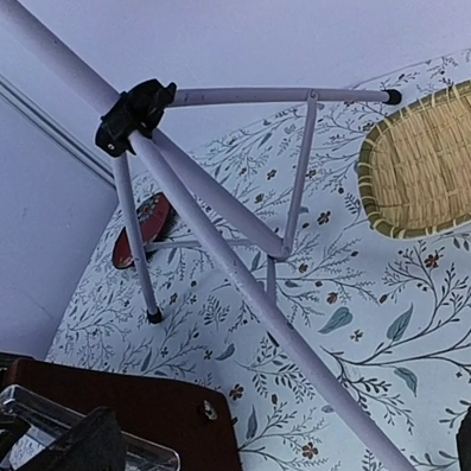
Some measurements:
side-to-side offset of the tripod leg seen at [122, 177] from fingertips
My estimate is 5.0in to the left.
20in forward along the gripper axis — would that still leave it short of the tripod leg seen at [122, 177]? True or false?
False.
